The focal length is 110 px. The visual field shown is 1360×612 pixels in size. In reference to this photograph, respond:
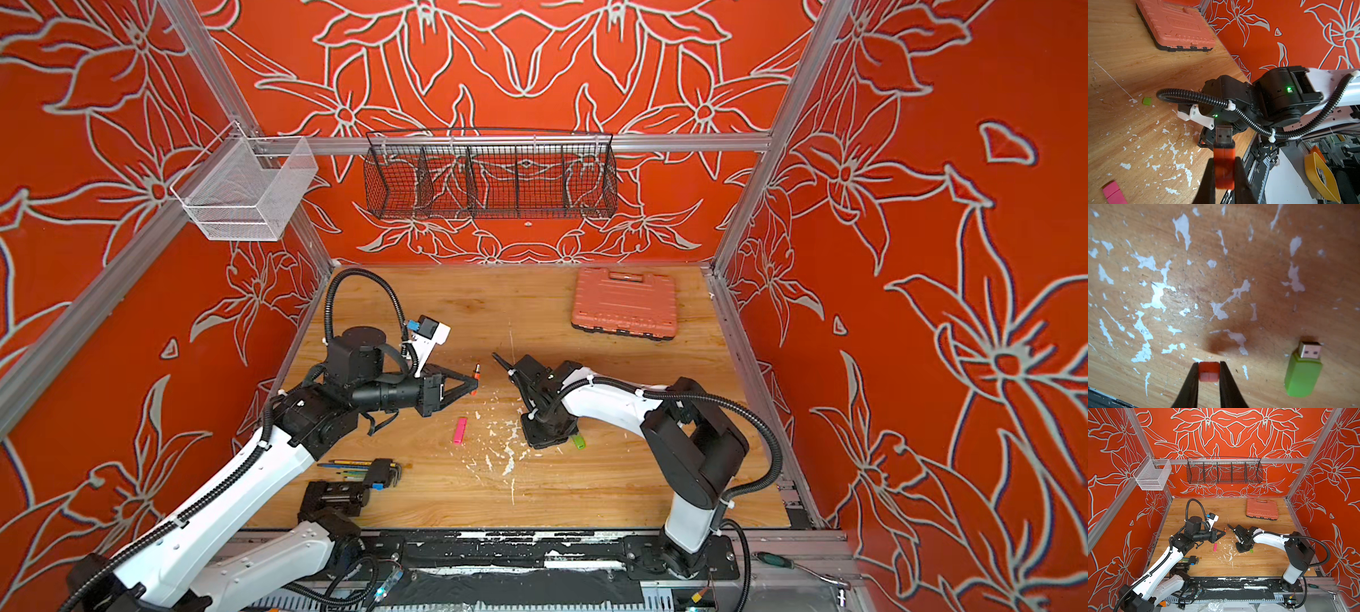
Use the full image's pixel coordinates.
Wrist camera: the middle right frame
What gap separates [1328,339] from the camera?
9.9cm

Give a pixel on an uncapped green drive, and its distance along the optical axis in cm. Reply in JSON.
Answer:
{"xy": [1302, 373], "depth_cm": 10.4}

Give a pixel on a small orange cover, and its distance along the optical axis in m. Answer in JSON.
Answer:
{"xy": [1209, 371], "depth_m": 0.090}

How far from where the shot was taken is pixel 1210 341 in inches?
4.18

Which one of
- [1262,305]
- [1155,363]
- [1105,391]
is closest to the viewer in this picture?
[1262,305]

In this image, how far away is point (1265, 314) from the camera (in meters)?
0.093

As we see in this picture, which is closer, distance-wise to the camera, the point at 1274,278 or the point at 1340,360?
the point at 1274,278

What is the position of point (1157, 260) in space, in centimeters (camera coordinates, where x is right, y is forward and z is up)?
(-5.0, 8.0, 3.2)

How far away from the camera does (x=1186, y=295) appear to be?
89 mm

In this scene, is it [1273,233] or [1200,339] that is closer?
[1273,233]

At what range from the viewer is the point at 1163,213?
0.224 ft

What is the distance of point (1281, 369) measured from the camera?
0.114 metres

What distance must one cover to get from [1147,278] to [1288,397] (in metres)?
0.173

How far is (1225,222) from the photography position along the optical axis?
0.229 ft

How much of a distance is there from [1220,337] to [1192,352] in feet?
0.114

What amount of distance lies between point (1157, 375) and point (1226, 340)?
100mm

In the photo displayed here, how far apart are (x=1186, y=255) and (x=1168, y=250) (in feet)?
0.046

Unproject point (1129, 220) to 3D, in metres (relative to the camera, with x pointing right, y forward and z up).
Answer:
(-0.065, 0.070, 0.055)

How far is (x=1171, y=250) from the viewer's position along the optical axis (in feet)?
0.252
